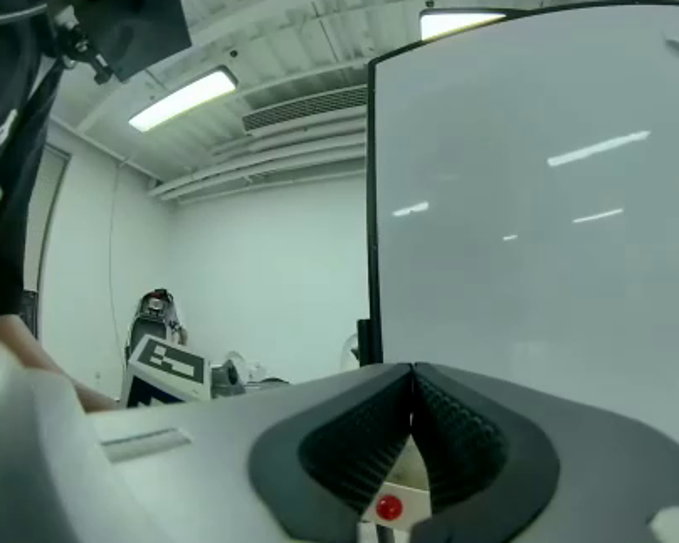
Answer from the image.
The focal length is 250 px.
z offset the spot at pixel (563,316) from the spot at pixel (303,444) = 17.8 centimetres
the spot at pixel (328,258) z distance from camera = 259.9 centimetres
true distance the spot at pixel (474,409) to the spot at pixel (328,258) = 254.6 centimetres
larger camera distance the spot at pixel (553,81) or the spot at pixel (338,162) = The spot at pixel (338,162)
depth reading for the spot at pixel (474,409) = 6.4 centimetres
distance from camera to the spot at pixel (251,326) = 289.0 centimetres
